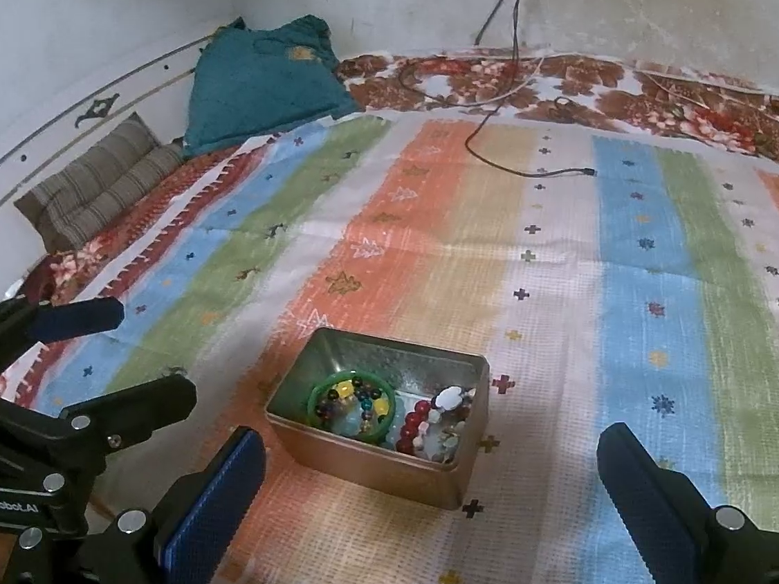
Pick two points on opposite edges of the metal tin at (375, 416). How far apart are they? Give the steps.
Real size ~ 11.0 cm
Edges: (357, 483), (396, 340)
Size in pixels = sqrt((396 - 357)**2 + (483 - 340)**2) = 148 px
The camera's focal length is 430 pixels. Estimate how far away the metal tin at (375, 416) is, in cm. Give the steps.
Depth = focal length * real size / size in pixels = 430 * 11.0 / 148 = 32.0 cm
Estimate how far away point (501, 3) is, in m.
0.857
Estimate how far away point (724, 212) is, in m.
0.518
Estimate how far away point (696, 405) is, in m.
0.315
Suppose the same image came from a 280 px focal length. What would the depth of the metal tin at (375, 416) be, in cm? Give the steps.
Depth = focal length * real size / size in pixels = 280 * 11.0 / 148 = 20.8 cm
